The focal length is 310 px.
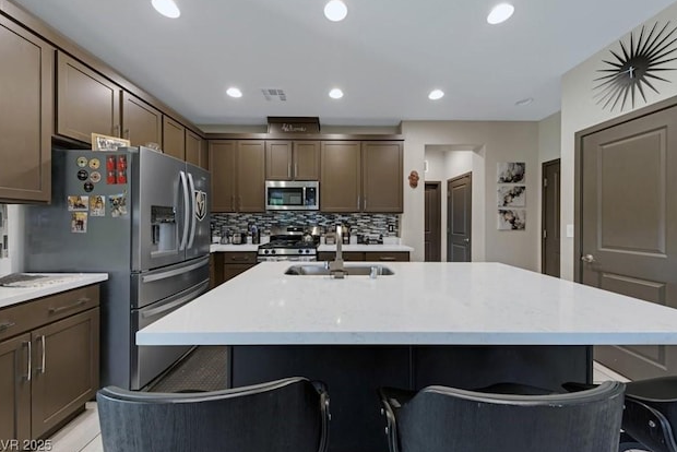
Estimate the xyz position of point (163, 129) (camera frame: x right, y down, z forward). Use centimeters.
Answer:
(-187, -103, 330)

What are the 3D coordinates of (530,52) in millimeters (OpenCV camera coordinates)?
(1648, -1486, 2642)

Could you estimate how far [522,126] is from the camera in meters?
4.32

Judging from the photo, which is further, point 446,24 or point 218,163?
point 218,163

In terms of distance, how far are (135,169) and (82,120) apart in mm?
594

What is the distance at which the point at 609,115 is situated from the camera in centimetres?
253

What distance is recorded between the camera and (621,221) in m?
2.46

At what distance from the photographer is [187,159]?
376 cm

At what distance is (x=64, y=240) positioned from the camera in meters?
2.11

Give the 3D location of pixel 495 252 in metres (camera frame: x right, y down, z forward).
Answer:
(2.21, 0.38, 4.35)

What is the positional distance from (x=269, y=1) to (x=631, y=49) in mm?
2725

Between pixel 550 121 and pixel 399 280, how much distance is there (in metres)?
3.83

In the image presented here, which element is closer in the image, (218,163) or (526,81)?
(526,81)

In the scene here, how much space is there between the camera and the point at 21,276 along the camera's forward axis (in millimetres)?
1932

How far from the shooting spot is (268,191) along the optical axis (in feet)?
14.0

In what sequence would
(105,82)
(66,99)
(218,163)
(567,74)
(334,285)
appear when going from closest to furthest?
1. (334,285)
2. (66,99)
3. (105,82)
4. (567,74)
5. (218,163)

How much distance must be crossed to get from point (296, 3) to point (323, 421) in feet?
7.68

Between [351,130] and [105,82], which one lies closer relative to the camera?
[105,82]

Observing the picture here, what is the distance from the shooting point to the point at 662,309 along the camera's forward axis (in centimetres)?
110

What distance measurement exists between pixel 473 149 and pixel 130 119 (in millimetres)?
4265

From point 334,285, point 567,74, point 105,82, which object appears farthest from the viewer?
point 567,74

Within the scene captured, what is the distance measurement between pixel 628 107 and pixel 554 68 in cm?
80

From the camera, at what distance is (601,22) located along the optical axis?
2.24 meters
